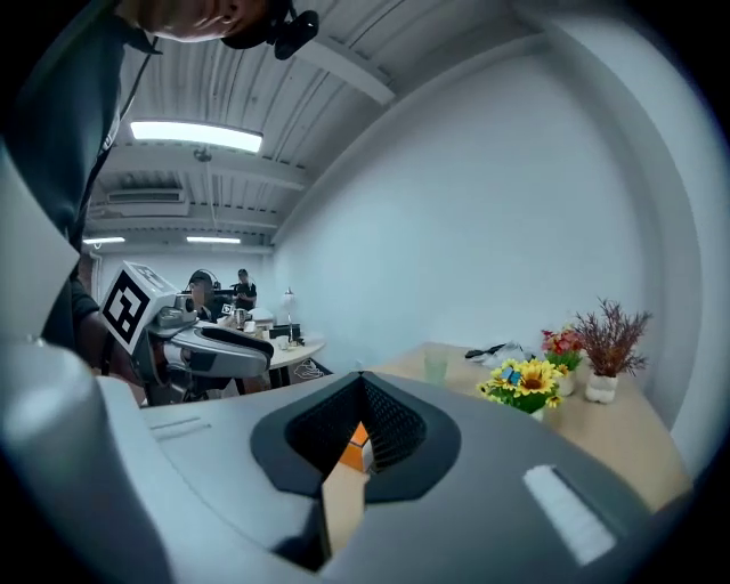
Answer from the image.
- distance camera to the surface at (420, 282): 1.11 m
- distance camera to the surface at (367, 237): 1.49 m
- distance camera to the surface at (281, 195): 2.97 m
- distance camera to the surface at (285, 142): 1.66 m
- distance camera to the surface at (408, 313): 1.18 m
